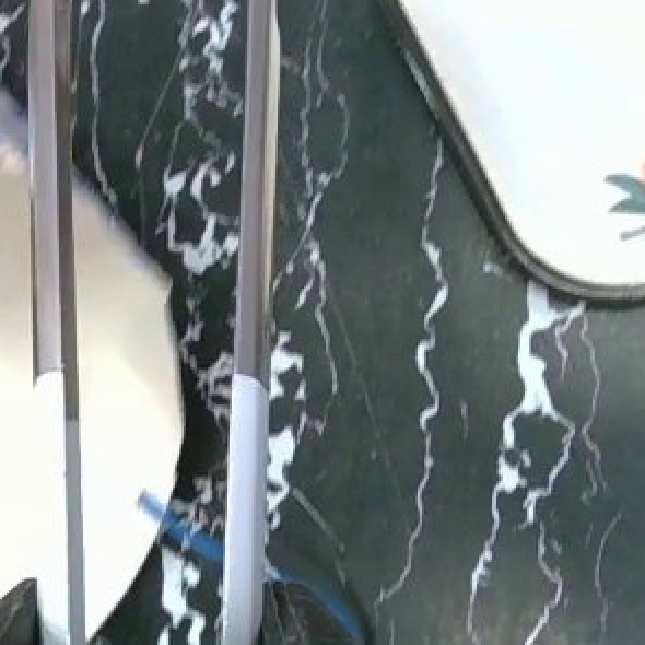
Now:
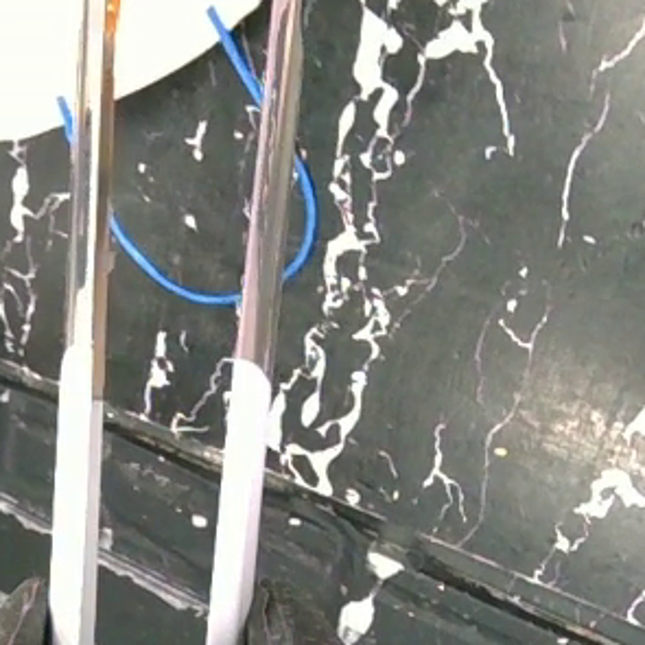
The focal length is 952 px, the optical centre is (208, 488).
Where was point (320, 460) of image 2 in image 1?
out of view
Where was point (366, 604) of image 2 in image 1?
out of view
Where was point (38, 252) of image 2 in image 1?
out of view
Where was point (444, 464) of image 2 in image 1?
out of view
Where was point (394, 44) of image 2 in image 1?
[194, 578]
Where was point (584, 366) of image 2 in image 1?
out of view
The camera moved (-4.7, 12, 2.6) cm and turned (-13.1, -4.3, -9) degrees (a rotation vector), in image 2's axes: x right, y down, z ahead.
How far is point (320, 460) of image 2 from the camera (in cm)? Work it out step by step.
Match in image 1: out of view, so can't triangulate
Depth ≈ 42.3 cm
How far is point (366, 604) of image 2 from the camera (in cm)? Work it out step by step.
Match in image 1: out of view, so can't triangulate
Depth ≈ 43.3 cm
